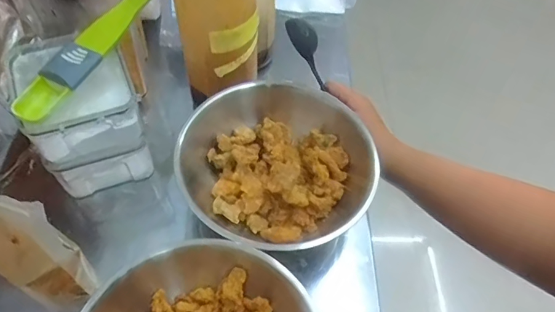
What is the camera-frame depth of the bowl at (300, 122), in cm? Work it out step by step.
Edge pixels: (173, 166), (380, 167)
True span parallel to the image plane ≈ 22.0 cm
Span in pixels = √((380 − 173)² + (167 − 166)²) = 207 px
Focal length ≈ 450 px
Distance from the camera = focal length × true span / span in pixels = 450 × 22.0 / 207 = 47.8 cm
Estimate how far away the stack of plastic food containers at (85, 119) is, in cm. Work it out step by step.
Edge pixels: (56, 37), (91, 194)
True span parallel to the image plane ≈ 16.9 cm
Span in pixels = √((91 − 56)² + (194 − 37)²) = 161 px
Distance from the camera = focal length × true span / span in pixels = 450 × 16.9 / 161 = 47.2 cm
